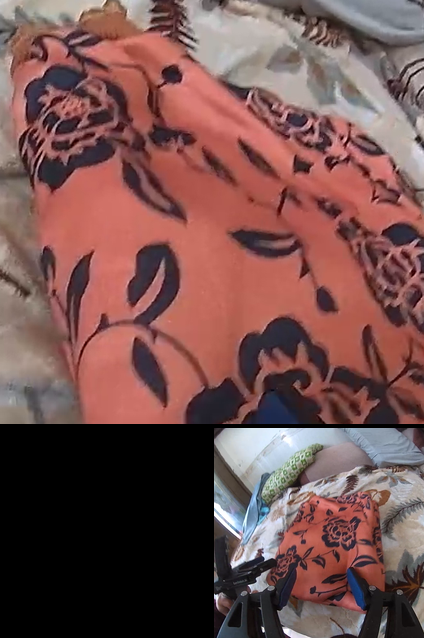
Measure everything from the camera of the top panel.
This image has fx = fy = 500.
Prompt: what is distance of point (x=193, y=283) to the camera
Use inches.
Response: Approximately 6.4 inches

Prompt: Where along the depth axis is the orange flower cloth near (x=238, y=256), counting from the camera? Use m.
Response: Approximately 0.182 metres

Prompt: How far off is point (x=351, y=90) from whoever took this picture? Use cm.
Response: Approximately 55.7 centimetres

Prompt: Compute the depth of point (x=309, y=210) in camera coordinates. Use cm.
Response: Approximately 24.4 centimetres

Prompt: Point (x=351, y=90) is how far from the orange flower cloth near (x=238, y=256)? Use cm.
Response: Approximately 43.6 centimetres

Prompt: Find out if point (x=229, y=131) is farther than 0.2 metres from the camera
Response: Yep

